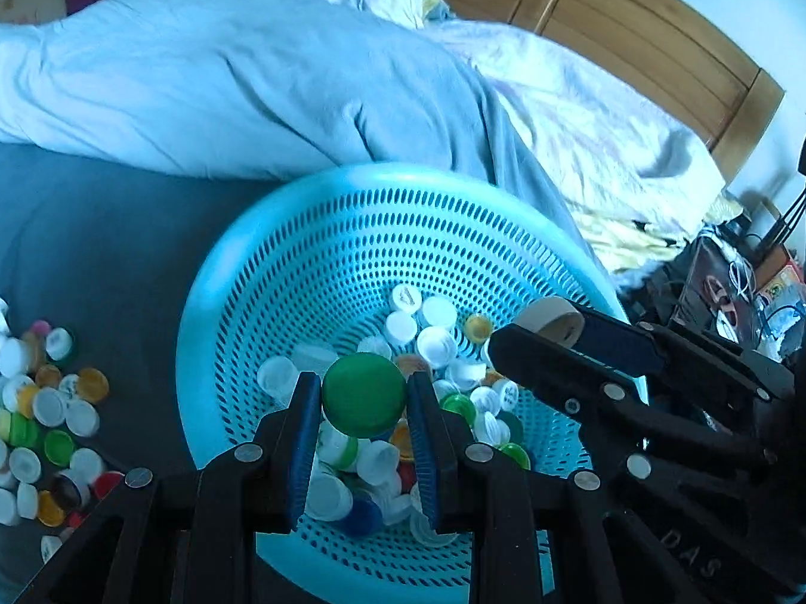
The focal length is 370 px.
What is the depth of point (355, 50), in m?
0.48
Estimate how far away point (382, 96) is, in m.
0.41
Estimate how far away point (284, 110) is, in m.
0.42
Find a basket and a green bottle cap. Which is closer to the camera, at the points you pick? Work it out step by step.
Basket: pixel (310, 263), depth ~ 32.8 cm
Green bottle cap: pixel (363, 390), depth ~ 11.8 cm
Depths: 11.8 < 32.8
Closer: green bottle cap
